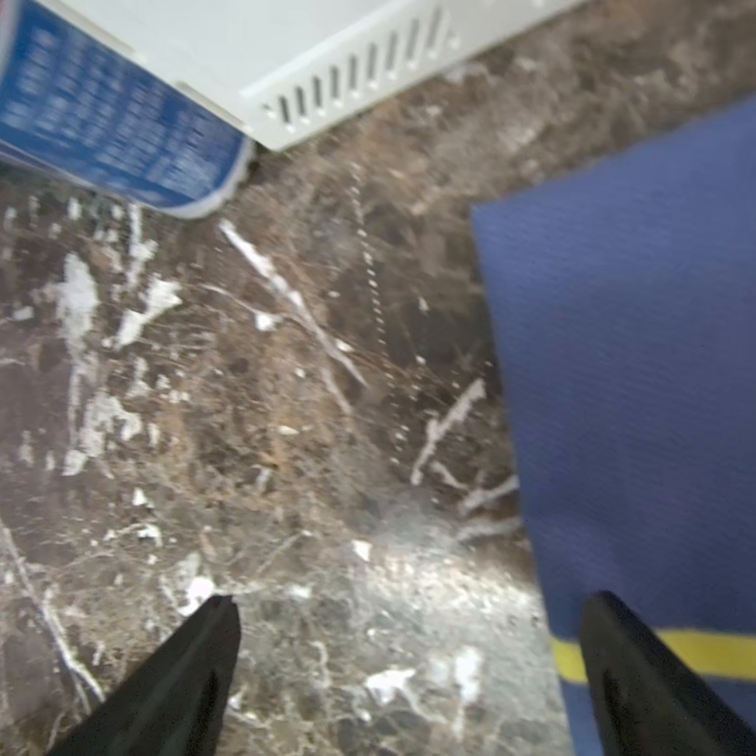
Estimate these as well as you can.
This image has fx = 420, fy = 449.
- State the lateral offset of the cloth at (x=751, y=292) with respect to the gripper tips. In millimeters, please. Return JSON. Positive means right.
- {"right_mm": 70}
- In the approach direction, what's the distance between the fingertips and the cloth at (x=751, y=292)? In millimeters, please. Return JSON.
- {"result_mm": 23}
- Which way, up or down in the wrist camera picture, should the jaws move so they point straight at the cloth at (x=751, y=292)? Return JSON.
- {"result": "up"}
